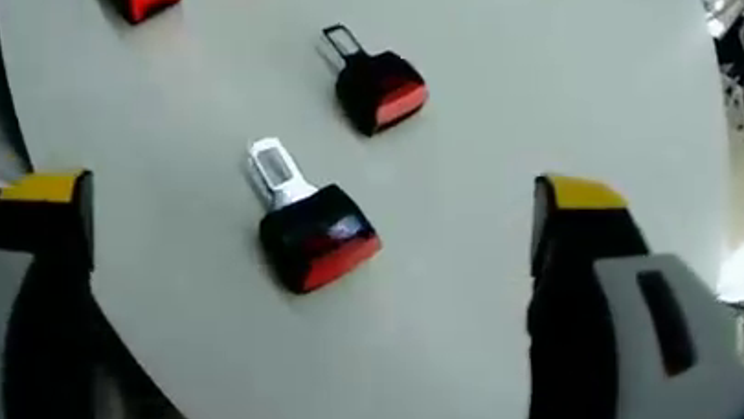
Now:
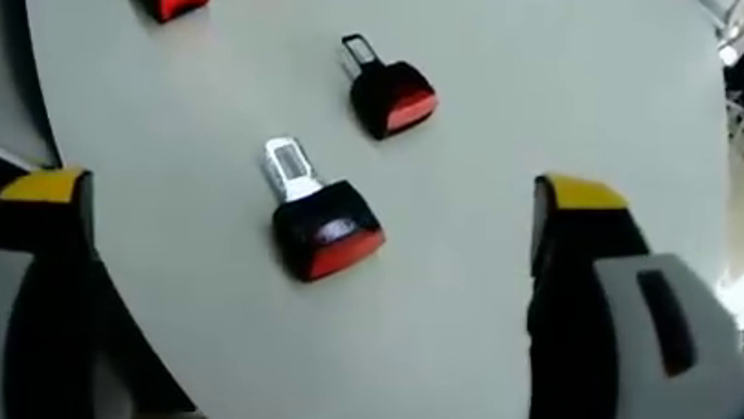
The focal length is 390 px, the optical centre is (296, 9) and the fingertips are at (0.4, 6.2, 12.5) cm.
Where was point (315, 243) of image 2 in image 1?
[307, 252]
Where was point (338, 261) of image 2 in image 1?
[332, 271]
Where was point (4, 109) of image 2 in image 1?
out of view
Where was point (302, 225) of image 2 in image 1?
[291, 233]
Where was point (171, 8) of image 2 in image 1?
[143, 8]
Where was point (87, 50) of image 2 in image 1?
[57, 57]
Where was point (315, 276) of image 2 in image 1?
[308, 287]
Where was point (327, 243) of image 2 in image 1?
[320, 252]
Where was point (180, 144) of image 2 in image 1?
[158, 152]
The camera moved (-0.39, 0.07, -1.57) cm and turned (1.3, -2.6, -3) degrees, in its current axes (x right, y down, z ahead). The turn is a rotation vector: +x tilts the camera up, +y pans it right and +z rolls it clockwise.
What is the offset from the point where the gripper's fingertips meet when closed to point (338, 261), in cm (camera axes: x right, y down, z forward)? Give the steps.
Match in image 1: (332, 271)
Lens distortion: noticeable, but triangulation still works here
Without the rotation = (332, 271) rotated by (-1.3, 2.6, 3) degrees = (336, 287)
Shift in y = 287 - 261 = 26 px
Pixels from centre = 287 - 9 = 278 px
Depth = (focal length * move down - pixels from centre * move ahead) / shift = (390 * 0.07 - 278 * (-1.57)) / 26 = (27.3 - (-436.46)) / 26 = 463.76 / 26 = 17.8 cm
Right of the camera ~ 2.3 cm
Down from the camera ~ 13.6 cm
Offset = (right, down, depth) - fingertips = (2.3, 13.6, 17.8) - (0.4, 6.2, 12.5) = (1.9, 7.4, 5.3) cm
Between the fingers? no
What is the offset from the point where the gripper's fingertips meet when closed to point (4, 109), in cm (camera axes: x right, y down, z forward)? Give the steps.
Match in image 1: out of view, so can't triangulate
Estimated depth ~ 19.7 cm
Right of the camera ~ -19.2 cm
Down from the camera ~ 6.5 cm
Offset = (right, down, depth) - fingertips = (-19.2, 6.5, 19.7) - (0.4, 6.2, 12.5) = (-19.6, 0.3, 7.2) cm
Between the fingers? no
